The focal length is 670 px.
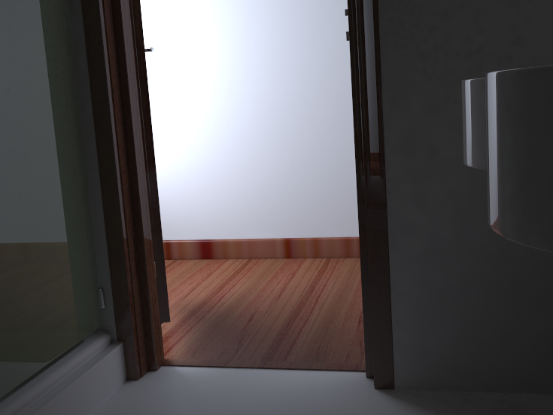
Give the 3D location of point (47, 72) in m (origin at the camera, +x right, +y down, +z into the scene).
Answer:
(-0.64, -0.37, 1.85)

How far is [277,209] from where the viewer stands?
359 cm

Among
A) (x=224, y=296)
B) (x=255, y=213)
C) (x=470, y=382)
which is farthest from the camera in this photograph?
(x=255, y=213)

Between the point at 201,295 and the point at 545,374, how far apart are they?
160 cm

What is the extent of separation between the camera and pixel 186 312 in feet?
9.16

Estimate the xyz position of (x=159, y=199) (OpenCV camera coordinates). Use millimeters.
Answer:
(-653, -42, 3732)

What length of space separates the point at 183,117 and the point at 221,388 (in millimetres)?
1923

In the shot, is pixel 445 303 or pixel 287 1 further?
pixel 287 1

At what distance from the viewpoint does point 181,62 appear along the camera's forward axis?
3.57 m

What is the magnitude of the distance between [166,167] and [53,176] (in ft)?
6.00

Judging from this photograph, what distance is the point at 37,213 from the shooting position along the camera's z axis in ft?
5.86

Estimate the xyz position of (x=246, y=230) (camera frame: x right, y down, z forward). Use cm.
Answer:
(-16, 12, 365)

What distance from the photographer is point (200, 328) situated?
257 cm

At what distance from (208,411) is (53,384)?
429 mm

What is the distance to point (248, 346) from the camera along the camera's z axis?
7.73 feet

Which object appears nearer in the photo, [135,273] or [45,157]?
[45,157]

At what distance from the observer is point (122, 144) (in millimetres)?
2061

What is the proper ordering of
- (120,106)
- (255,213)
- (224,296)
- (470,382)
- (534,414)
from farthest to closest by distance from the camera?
(255,213) > (224,296) > (120,106) > (470,382) > (534,414)

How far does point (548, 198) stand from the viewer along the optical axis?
597 millimetres

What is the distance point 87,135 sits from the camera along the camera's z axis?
2030mm

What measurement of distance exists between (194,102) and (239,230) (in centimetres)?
73

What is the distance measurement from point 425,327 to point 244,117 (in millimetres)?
1933

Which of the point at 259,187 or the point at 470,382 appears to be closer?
the point at 470,382
